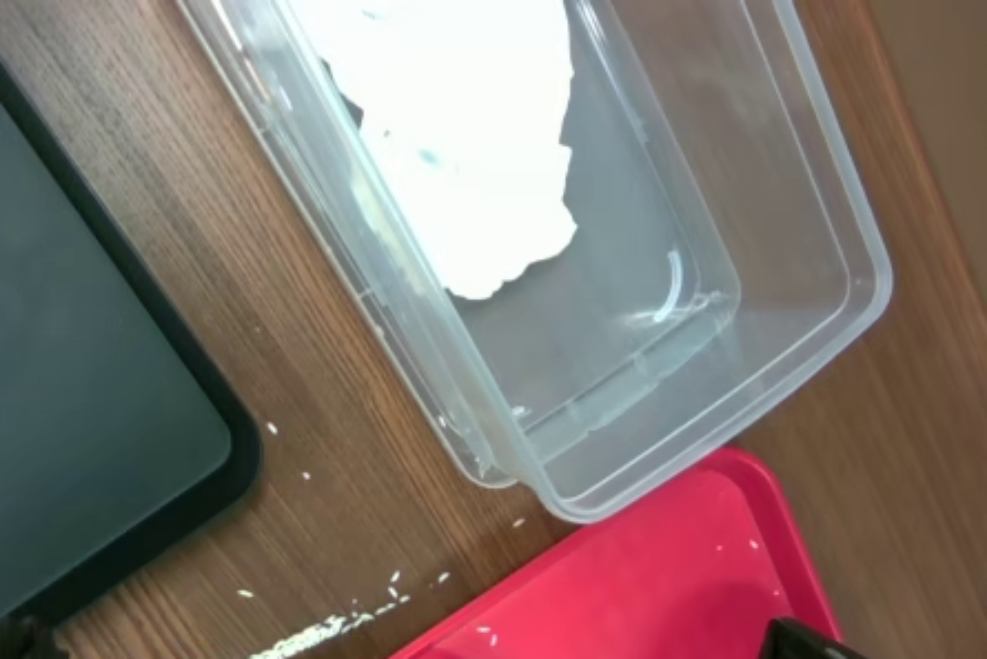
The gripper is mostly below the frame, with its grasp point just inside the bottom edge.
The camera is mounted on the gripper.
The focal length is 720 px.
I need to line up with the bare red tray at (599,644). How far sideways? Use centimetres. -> right 10.3 centimeters
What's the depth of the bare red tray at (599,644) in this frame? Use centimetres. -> 38.9 centimeters
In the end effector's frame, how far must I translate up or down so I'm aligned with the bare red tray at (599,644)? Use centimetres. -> down 21.7 centimeters
